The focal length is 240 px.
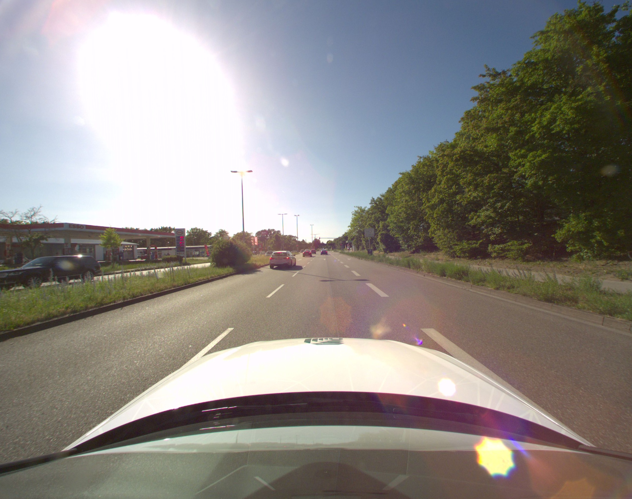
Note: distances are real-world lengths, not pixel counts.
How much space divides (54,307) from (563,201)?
688 inches

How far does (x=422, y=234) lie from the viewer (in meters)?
24.5

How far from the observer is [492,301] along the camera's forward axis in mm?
6595

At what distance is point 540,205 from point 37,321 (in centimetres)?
2260

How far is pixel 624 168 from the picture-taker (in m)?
8.69

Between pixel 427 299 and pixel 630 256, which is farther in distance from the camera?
pixel 630 256

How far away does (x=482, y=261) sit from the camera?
14.9 metres

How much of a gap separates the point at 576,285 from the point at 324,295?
22.7 feet

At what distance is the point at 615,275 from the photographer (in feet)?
25.8

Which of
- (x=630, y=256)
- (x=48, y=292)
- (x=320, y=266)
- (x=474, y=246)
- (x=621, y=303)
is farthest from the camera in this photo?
(x=320, y=266)

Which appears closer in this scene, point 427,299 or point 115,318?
point 115,318

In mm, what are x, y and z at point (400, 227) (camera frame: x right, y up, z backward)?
(9870, 2495, -29164)

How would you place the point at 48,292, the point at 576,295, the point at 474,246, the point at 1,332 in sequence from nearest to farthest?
the point at 1,332 < the point at 576,295 < the point at 48,292 < the point at 474,246

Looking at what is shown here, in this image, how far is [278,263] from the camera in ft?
60.5

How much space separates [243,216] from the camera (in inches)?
1019

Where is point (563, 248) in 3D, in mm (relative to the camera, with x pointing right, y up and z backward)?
(11804, 1, -11494)

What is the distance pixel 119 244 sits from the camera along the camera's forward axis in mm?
30173

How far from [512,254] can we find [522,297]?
8.32m

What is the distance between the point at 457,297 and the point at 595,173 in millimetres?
7948

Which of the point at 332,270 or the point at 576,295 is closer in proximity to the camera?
the point at 576,295

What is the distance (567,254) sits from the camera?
11.0 metres

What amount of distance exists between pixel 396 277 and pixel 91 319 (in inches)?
448

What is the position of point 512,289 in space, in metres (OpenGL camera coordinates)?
(5.66, -1.19, -6.95)
